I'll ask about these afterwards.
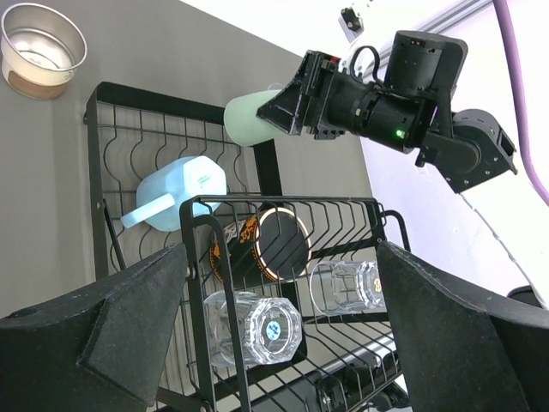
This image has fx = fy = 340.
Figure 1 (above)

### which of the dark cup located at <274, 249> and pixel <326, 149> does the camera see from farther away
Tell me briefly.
Pixel <326, 149>, I'd say.

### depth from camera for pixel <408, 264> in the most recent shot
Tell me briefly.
Roughly 11.2 cm.

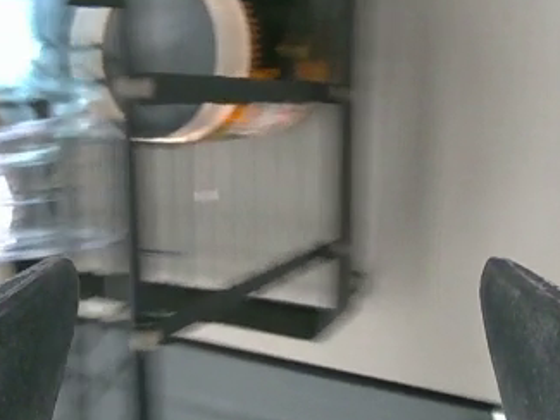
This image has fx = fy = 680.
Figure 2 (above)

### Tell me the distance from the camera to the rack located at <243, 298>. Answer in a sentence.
The camera is 32.4 cm from the rack located at <243, 298>.

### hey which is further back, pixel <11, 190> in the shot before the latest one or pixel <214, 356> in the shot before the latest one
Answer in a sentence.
Pixel <11, 190> in the shot before the latest one is deeper.

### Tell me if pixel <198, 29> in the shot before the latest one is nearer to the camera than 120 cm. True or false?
True

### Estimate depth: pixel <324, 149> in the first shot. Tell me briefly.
Estimated at 81.4 cm.

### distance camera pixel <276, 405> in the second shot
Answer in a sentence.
I'd say 52.7 cm.

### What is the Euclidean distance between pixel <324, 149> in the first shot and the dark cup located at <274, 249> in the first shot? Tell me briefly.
approx 43.9 cm

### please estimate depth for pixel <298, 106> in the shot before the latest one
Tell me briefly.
Estimated at 40.4 cm.

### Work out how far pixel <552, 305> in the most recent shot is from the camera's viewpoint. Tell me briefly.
Roughly 11.2 cm from the viewpoint.

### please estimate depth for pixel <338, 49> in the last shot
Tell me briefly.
39.2 cm or so.

